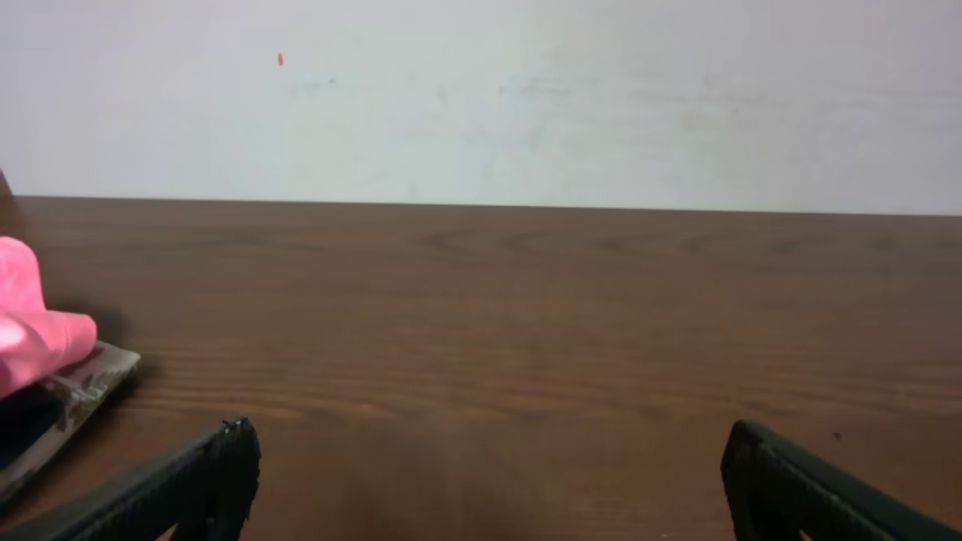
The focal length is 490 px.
<question>What's the sideways correction so the jaws line up with the fabric @ [48, 337]?
Options: right: 20.6 cm | left: 20.6 cm</question>
<answer>left: 20.6 cm</answer>
<question>Going 10 cm along the direction the fingers point: short of the fabric @ [48, 337] still?
Options: No | Yes</question>
<answer>Yes</answer>
